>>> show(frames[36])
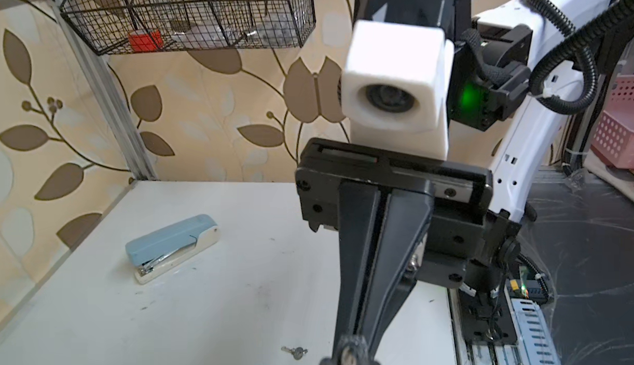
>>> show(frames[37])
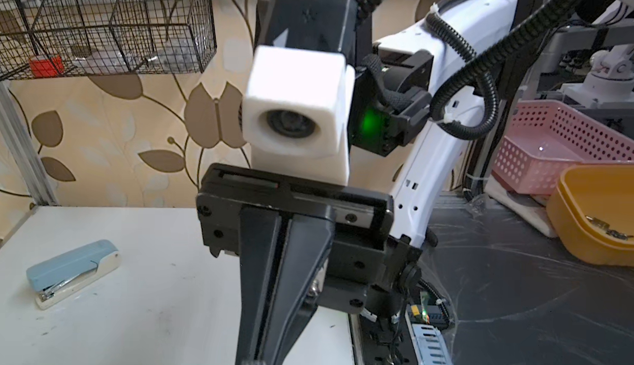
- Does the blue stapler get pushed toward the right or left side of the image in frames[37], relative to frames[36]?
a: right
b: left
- b
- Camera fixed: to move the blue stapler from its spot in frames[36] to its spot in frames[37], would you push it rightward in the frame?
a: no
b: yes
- a
